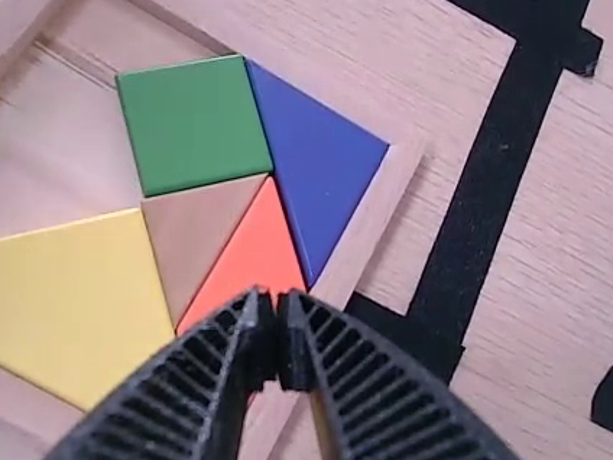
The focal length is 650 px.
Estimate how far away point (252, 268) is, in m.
0.173
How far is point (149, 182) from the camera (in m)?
0.173
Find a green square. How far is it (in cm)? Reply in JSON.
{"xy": [194, 123], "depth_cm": 18.0}
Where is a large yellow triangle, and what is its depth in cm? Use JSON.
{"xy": [31, 295], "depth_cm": 16.0}
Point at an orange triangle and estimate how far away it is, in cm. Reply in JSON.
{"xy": [252, 263], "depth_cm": 17.3}
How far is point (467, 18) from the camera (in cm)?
21.8
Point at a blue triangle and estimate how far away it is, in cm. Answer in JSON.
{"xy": [313, 158], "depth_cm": 18.6}
